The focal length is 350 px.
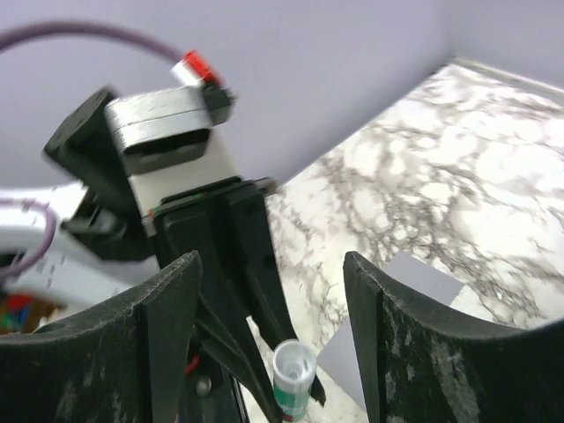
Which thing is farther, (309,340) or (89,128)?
(309,340)

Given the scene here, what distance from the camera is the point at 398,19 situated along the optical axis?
72.3 centimetres

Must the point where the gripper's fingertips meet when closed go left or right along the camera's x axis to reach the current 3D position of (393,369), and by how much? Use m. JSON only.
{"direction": "right", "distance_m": 0.031}

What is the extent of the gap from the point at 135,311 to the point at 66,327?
1.6cm

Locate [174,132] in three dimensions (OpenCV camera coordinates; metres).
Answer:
(-0.048, -0.035, 0.150)

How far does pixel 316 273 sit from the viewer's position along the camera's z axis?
61.8 cm

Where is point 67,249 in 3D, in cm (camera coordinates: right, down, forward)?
(-29.5, 4.9, 46.5)

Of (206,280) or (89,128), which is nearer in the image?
(206,280)

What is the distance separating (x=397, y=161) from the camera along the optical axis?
675 mm

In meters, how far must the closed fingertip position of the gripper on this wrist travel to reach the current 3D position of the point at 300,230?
0.553

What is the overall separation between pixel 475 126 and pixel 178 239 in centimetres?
63.7

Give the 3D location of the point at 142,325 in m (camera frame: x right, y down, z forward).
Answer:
(-0.037, 0.029, 0.088)

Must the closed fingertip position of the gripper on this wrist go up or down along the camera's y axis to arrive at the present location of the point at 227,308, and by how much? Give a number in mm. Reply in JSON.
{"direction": "down", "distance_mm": 31}

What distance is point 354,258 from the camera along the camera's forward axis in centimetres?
13.0

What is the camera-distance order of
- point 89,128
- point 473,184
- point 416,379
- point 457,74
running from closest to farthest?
point 416,379 < point 89,128 < point 473,184 < point 457,74

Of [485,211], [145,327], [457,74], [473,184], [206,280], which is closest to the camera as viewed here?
[145,327]

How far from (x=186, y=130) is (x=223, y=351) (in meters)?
0.132

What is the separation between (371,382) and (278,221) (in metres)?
0.647

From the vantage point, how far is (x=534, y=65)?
0.619m

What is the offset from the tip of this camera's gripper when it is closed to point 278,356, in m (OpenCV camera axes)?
(0.003, 0.045, 0.006)

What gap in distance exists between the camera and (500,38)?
0.651 meters

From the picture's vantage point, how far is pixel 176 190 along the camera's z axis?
189 millimetres

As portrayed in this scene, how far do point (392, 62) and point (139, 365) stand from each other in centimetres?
83.6

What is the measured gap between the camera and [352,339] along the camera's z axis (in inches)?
20.30

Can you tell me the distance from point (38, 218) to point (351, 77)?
2.164 ft

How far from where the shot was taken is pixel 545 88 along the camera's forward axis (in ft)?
1.988

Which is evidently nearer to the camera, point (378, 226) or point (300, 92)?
point (378, 226)
